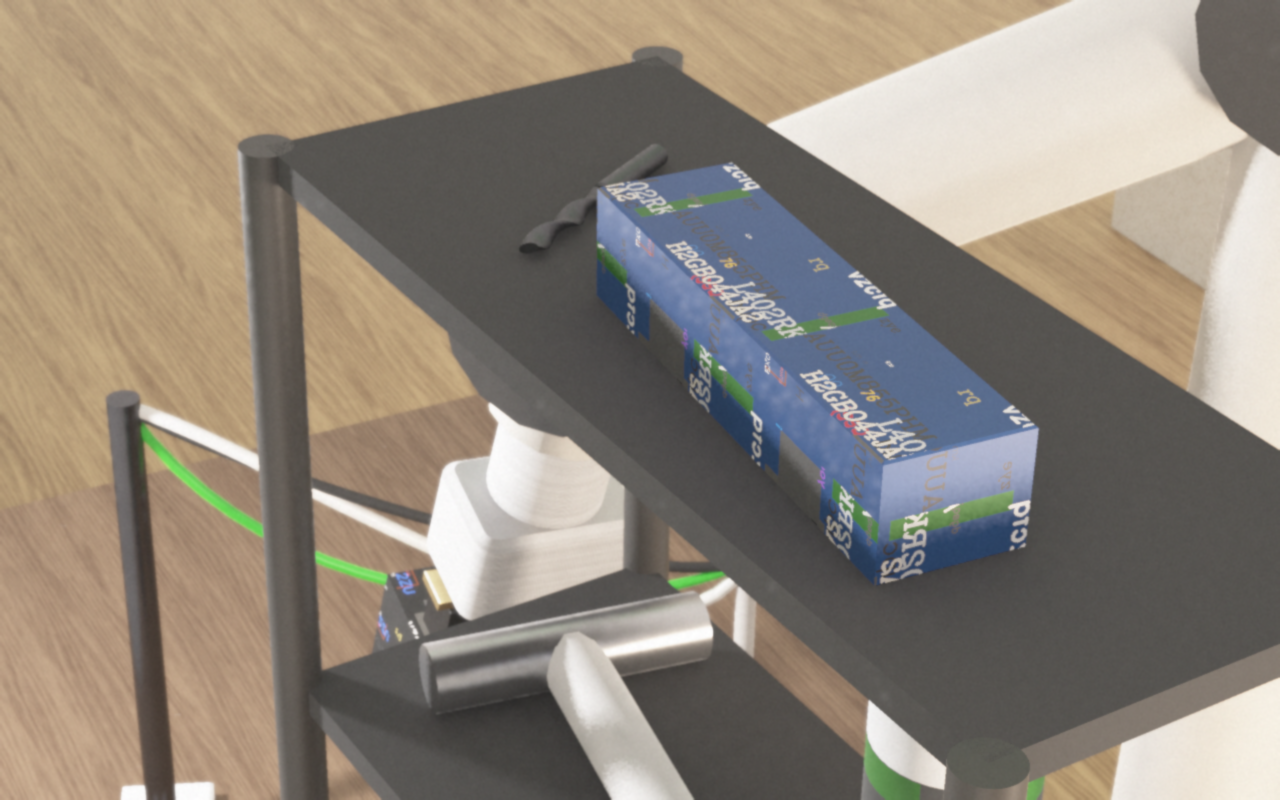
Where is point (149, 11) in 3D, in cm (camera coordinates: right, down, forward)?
(-93.0, -73.7, 492.5)

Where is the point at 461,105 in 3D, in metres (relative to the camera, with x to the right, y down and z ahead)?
(-0.063, -0.104, 0.921)

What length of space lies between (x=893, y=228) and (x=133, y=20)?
4.224 metres

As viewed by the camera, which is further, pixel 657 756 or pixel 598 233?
pixel 657 756

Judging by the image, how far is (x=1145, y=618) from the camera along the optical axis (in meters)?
0.655

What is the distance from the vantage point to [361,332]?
3.855 meters

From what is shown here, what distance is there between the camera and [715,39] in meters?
4.856

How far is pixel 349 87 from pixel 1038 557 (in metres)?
4.048

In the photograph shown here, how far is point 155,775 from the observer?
5.179ft

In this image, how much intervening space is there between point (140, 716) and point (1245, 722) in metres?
0.744

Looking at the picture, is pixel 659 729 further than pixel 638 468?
Yes

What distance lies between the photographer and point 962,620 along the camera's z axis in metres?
0.653

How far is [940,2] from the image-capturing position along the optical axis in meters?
5.037

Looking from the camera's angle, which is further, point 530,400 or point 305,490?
point 305,490

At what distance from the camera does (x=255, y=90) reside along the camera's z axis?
4.614m

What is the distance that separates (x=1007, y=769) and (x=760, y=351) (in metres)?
0.148

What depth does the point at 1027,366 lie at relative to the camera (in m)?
0.766
